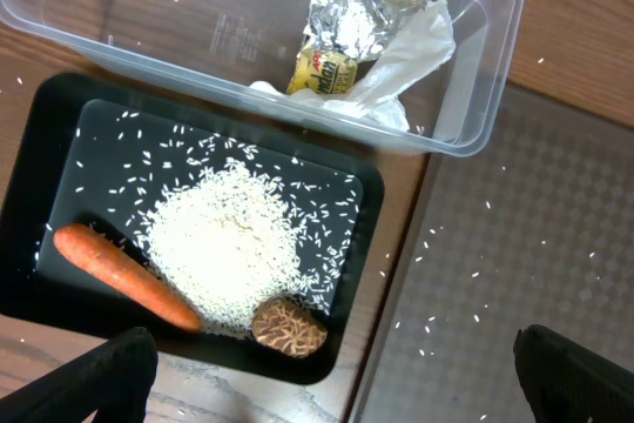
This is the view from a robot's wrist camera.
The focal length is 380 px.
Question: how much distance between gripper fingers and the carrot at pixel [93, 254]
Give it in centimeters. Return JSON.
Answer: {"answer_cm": 27.9}

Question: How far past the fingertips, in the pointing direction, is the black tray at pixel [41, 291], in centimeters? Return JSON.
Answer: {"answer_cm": 18.4}

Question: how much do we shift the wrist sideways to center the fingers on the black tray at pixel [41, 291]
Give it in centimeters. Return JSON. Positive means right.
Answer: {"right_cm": -24.9}

